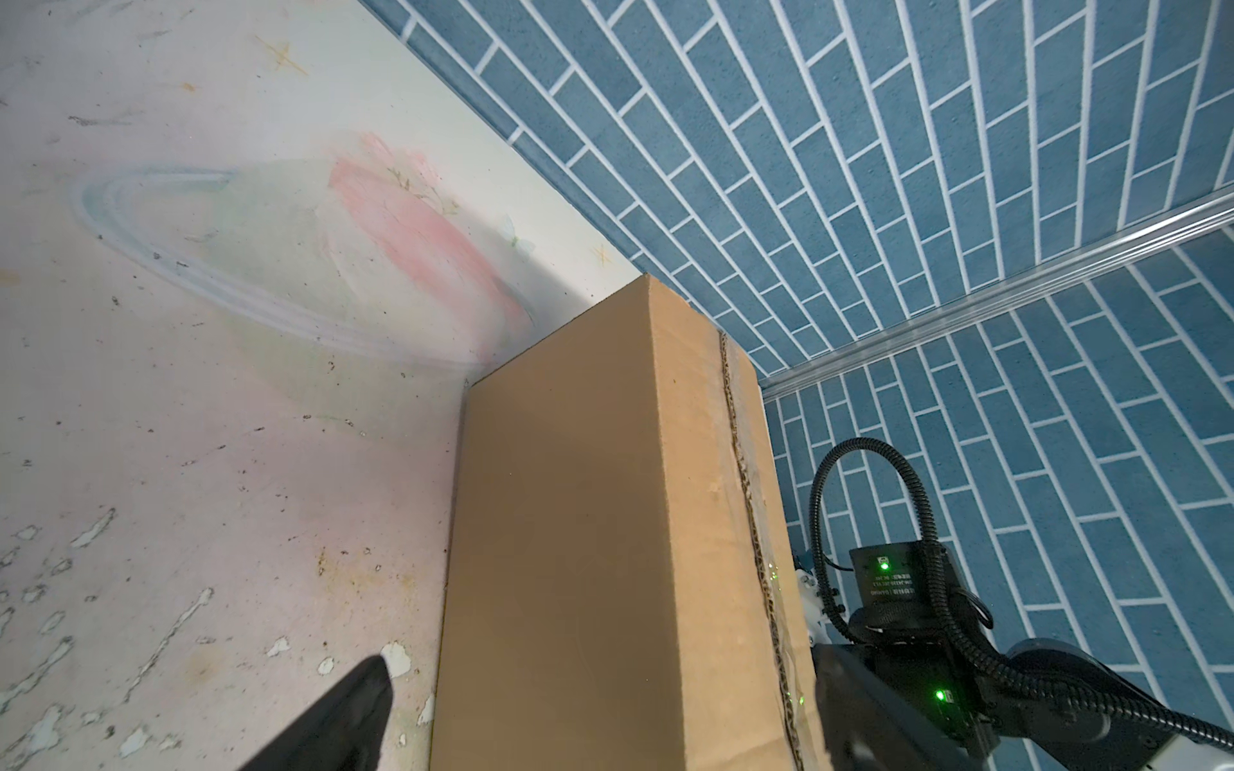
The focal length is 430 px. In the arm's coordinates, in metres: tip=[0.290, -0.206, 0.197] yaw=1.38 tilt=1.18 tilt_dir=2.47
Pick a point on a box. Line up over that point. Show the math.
Box: pixel (587, 500)
Going straight down, the gripper lands at: (292, 676)
Error right in the picture ≈ 0.063 m
Error up in the picture ≈ 0.066 m
Picture right, in the arm's axes = (cos(yaw), sin(yaw)) = (cos(1.38), sin(1.38)) = (0.190, 0.982)
Picture up, in the arm's axes = (-sin(yaw), cos(yaw)) = (-0.982, 0.190)
Move = error right × picture right + error up × picture up = 0.063 × (0.190, 0.982) + 0.066 × (-0.982, 0.190) = (-0.053, 0.074) m
Goal = tip + move = (0.290, -0.206) + (-0.053, 0.074) = (0.237, -0.132) m
Length of the move = √((-0.053)² + 0.074²) = 0.091 m
Lined up before moving (within 0.02 m)? 0.091 ≥ 0.02, so no
